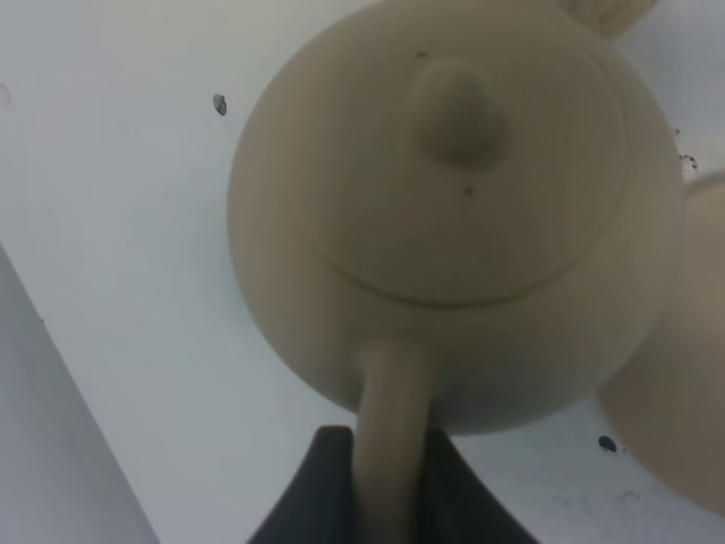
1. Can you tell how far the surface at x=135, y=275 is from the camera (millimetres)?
Around 289 millimetres.
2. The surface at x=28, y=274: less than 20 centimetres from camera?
No
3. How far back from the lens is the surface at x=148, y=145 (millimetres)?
It's roughly 255 millimetres from the lens.
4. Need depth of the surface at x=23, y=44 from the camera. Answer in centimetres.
Maybe 27.9 centimetres.
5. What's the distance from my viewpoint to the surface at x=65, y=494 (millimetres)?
The camera is 343 millimetres from the surface at x=65, y=494.
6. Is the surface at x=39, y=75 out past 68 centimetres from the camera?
No
